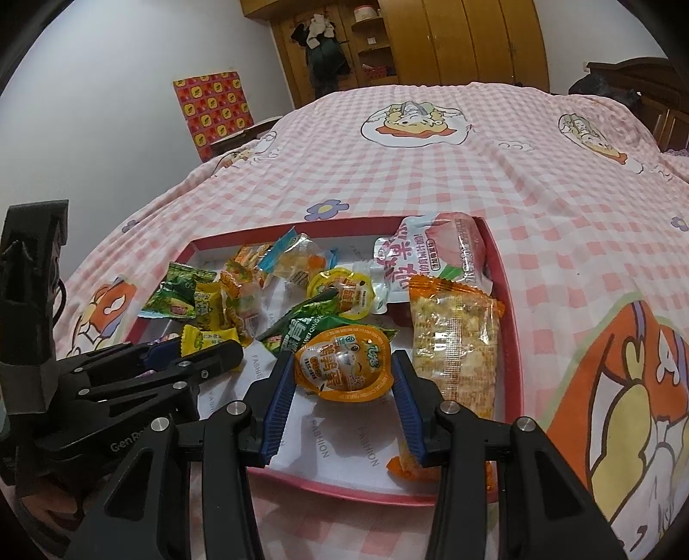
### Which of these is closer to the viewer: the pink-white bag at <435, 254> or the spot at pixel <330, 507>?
the spot at pixel <330, 507>

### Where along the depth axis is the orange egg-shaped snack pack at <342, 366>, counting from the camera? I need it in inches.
about 4.3 in

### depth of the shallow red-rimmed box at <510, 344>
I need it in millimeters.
about 109 mm

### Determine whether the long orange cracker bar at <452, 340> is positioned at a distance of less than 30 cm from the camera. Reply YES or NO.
YES

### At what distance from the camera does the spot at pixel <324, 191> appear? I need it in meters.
about 0.336 m

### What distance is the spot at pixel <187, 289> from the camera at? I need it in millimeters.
about 201 mm

